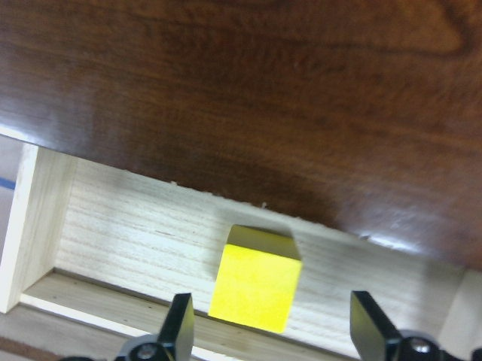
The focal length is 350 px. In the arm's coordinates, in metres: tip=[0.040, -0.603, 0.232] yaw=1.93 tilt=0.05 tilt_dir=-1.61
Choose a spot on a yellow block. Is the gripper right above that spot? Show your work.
Yellow block: at (255, 289)
Spot straight below the gripper: (267, 266)
Error right in the image ≈ -0.008 m
Error up in the image ≈ -0.015 m
Image right, in the arm's axes = (cos(yaw), sin(yaw)) = (cos(1.93), sin(1.93)) = (-0.352, 0.936)
Image up, in the arm's axes = (-sin(yaw), cos(yaw)) = (-0.936, -0.352)
Move = error right * image right + error up * image up = -0.008 * (-0.352, 0.936) + (-0.015) * (-0.936, -0.352) = (0.017, -0.002) m
Goal = tip + move = (0.040, -0.603) + (0.017, -0.002) = (0.057, -0.605) m
Length of the move = sqrt(0.017^2 + (-0.002)^2) = 0.017 m
Lined up (within 0.02 m)? 0.017 < 0.02, so yes
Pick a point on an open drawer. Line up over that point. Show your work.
Open drawer: at (136, 233)
Spot straight below the gripper: (267, 266)
Error right in the image ≈ -0.099 m
Error up in the image ≈ 0.009 m
Image right, in the arm's axes = (cos(yaw), sin(yaw)) = (cos(1.93), sin(1.93)) = (-0.352, 0.936)
Image up, in the arm's axes = (-sin(yaw), cos(yaw)) = (-0.936, -0.352)
Move = error right * image right + error up * image up = -0.099 * (-0.352, 0.936) + 0.009 * (-0.936, -0.352) = (0.026, -0.096) m
Goal = tip + move = (0.040, -0.603) + (0.026, -0.096) = (0.066, -0.699) m
Length of the move = sqrt(0.026^2 + (-0.096)^2) = 0.099 m
Already lined up (within 0.02 m)? 0.099 >= 0.02, so no
